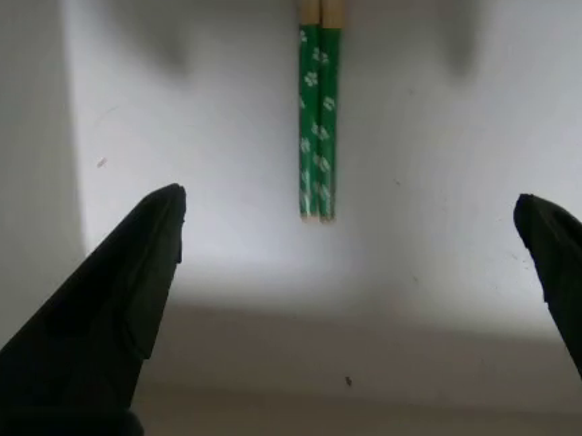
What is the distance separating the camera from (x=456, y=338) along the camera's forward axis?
224 millimetres

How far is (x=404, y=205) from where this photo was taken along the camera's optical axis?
0.184 metres

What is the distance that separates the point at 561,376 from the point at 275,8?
0.798ft

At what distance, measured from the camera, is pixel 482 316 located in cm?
21.7

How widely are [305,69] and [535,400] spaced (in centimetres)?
23.0

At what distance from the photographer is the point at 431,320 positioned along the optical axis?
218 mm

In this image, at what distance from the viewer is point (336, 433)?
0.748 ft

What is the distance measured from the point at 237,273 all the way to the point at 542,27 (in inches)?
6.11

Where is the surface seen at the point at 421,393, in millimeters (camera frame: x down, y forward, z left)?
(99, 243, -73)

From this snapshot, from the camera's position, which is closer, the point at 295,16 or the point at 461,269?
the point at 295,16

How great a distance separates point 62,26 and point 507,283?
0.209 metres

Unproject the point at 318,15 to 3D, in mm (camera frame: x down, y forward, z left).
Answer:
(-67, 144, -9)

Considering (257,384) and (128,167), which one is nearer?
(128,167)

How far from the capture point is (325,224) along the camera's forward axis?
0.190 m

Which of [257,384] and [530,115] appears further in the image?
[257,384]

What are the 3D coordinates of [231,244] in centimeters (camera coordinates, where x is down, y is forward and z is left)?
(1.1, 19.6, 2.6)

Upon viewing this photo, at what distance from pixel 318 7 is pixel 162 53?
5.5 centimetres

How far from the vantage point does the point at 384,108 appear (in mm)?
162

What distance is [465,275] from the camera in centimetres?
20.4

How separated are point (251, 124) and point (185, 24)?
1.57 inches

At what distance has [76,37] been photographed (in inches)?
5.83
